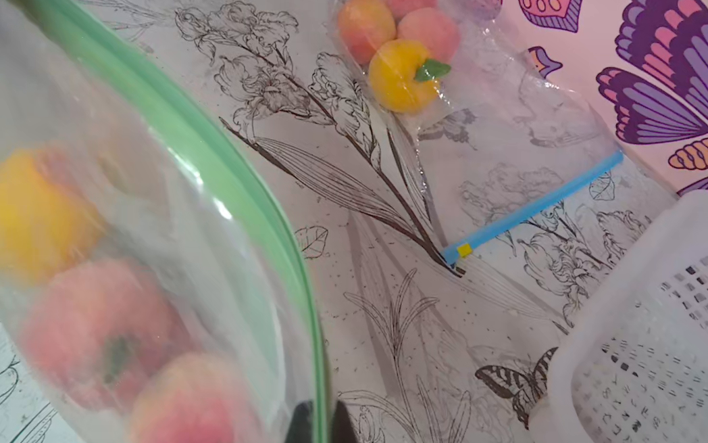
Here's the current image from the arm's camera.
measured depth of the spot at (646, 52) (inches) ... 20.5
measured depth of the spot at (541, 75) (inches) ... 23.6
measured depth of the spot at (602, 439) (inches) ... 15.4
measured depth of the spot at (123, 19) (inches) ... 18.6
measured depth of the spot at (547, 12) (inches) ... 22.5
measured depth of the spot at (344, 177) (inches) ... 17.7
